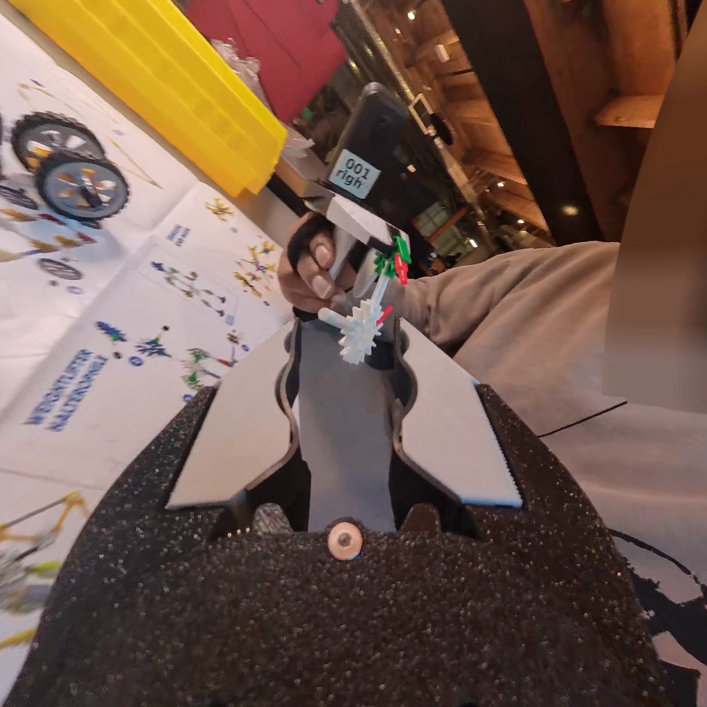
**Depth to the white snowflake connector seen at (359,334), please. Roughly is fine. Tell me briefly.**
16 cm or so.

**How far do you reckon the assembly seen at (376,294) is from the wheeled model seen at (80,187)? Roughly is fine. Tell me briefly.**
About 19 cm apart.

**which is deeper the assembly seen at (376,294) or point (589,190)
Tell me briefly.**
Point (589,190), by depth.

